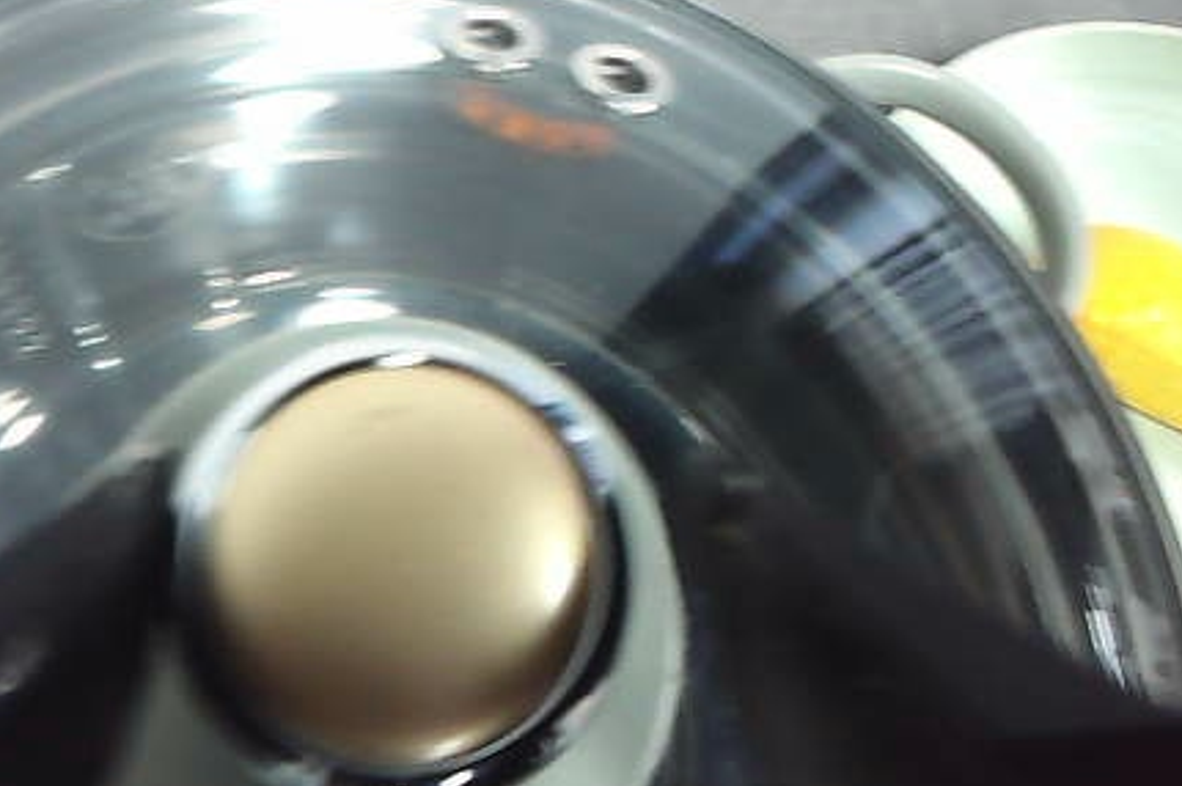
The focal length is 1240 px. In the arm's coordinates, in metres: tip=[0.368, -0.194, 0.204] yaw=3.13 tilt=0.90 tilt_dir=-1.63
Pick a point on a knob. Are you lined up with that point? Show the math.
Knob: at (399, 567)
Spot straight below the gripper: (432, 487)
Error right in the image ≈ -0.003 m
Error up in the image ≈ -0.010 m
Image right, in the arm's axes = (cos(yaw), sin(yaw)) = (cos(3.13), sin(3.13)) = (-1.000, 0.012)
Image up, in the arm's axes = (-sin(yaw), cos(yaw)) = (-0.012, -1.000)
Move = error right · image right + error up · image up = -0.003 · (-1.000, 0.012) + (-0.010) · (-0.012, -1.000) = (0.003, 0.010) m
Target = tip + move = (0.368, -0.194) + (0.003, 0.010) = (0.371, -0.184) m
Length of the move = √(0.003² + 0.010²) = 0.010 m
Lined up (within 0.02 m)? 0.010 < 0.02, so yes
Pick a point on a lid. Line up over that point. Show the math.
Lid: at (224, 125)
Spot straight below the gripper: (432, 487)
Error right in the image ≈ -0.033 m
Error up in the image ≈ 0.083 m
Image right, in the arm's axes = (cos(yaw), sin(yaw)) = (cos(3.13), sin(3.13)) = (-1.000, 0.012)
Image up, in the arm's axes = (-sin(yaw), cos(yaw)) = (-0.012, -1.000)
Move = error right · image right + error up · image up = -0.033 · (-1.000, 0.012) + 0.083 · (-0.012, -1.000) = (0.032, -0.083) m
Target = tip + move = (0.368, -0.194) + (0.032, -0.083) = (0.400, -0.277) m
Length of the move = √(0.032² + (-0.083)²) = 0.089 m
Lined up before moving (within 0.02 m)? 0.089 ≥ 0.02, so no
